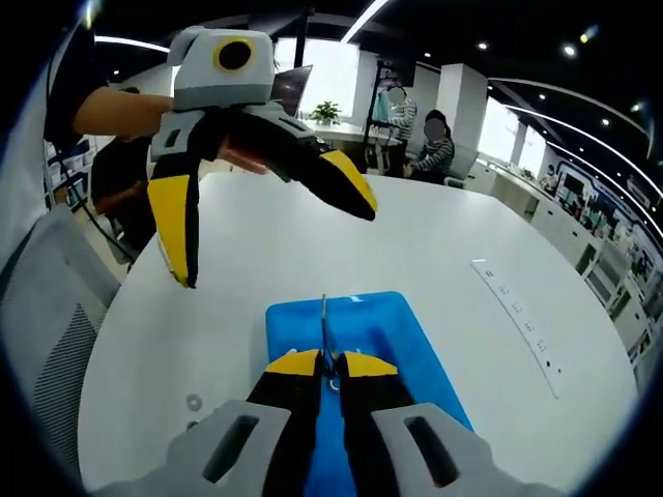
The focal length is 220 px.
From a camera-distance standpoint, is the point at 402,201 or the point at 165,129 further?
the point at 402,201

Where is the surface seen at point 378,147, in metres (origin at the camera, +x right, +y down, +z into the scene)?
(0.469, -1.076, 2.029)

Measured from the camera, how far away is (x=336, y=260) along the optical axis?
0.307 m

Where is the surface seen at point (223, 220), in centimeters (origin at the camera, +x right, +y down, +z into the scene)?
(-19.9, -5.9, 36.1)

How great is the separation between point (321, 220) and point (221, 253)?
0.187m

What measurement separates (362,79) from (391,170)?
260.9 cm

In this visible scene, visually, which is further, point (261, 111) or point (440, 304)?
point (440, 304)

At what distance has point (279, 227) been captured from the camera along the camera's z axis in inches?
14.13

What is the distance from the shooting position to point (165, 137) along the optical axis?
0.086 metres

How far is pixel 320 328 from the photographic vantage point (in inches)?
7.51

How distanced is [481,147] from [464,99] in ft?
4.000

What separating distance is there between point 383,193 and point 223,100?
49.3cm

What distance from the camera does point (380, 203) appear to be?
0.494 m

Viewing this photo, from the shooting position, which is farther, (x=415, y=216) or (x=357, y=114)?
(x=357, y=114)

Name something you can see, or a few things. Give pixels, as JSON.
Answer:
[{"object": "tweezers", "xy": [322, 317]}]

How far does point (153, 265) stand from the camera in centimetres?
24.4

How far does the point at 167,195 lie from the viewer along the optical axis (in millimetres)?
73

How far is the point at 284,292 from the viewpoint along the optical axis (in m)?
0.248
